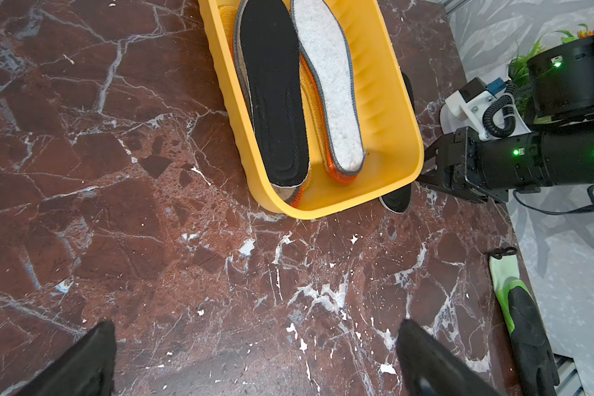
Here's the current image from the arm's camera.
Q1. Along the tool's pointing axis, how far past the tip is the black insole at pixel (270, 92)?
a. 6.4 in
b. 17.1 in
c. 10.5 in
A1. c

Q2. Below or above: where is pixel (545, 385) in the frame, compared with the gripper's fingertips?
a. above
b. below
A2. b

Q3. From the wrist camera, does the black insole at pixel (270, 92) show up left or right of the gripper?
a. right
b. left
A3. a

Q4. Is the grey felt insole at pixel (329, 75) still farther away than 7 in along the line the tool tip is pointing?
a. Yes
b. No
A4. a

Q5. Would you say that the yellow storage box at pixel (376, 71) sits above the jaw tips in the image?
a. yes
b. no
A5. a

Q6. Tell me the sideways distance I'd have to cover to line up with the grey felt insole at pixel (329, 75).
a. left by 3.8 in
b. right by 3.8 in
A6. b

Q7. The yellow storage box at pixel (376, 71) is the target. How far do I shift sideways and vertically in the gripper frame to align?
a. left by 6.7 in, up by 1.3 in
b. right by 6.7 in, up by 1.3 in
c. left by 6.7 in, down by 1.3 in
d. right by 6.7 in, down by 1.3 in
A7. b

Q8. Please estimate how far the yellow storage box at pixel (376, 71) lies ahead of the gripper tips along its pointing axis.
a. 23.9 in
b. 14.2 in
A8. b

